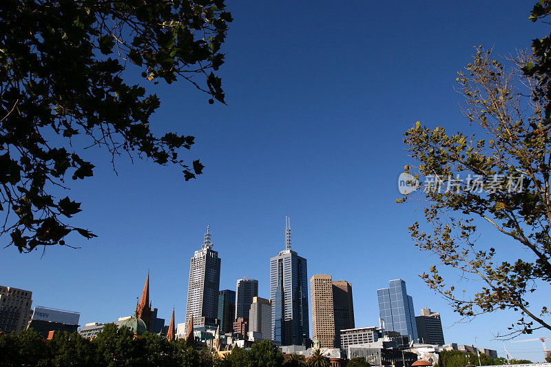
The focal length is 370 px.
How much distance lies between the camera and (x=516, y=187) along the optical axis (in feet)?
30.2

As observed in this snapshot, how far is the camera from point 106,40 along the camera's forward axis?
175 inches

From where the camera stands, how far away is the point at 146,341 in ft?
163

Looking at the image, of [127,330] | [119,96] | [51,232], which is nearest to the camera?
[51,232]

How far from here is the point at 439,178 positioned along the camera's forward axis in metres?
10.3

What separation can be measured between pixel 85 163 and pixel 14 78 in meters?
1.40

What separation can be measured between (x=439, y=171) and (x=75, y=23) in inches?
369

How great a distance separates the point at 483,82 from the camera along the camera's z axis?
10.3m

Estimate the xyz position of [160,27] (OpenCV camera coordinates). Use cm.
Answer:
(-159, -216, 509)

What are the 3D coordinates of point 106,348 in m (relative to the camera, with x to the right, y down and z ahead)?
(-19.53, 19.10, 42.44)

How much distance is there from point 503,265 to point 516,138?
3.30m

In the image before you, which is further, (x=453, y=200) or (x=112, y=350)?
(x=112, y=350)

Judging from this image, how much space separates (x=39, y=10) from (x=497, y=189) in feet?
33.0

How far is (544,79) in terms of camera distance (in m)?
6.12

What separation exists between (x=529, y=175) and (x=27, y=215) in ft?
34.1

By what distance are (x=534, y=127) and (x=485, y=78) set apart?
2.24 m

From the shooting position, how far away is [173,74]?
4.85 meters

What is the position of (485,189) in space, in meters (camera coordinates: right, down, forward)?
(5.48, 0.14, 9.57)

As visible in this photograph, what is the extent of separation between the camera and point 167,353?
52969mm

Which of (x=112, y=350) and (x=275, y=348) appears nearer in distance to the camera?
(x=112, y=350)

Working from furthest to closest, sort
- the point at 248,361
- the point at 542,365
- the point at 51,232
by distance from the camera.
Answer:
the point at 542,365 → the point at 248,361 → the point at 51,232

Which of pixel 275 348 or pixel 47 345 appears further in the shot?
pixel 275 348

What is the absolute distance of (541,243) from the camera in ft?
29.4
